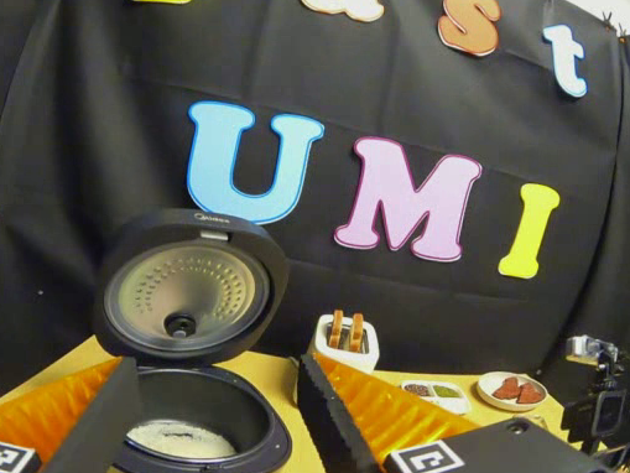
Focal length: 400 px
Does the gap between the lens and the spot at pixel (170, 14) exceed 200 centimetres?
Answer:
No.
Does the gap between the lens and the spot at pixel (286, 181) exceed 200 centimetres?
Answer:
No.
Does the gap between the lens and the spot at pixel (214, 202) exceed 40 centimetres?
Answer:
Yes.
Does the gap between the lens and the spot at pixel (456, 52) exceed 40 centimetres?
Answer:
Yes.
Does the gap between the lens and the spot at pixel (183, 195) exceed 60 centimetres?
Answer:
Yes.
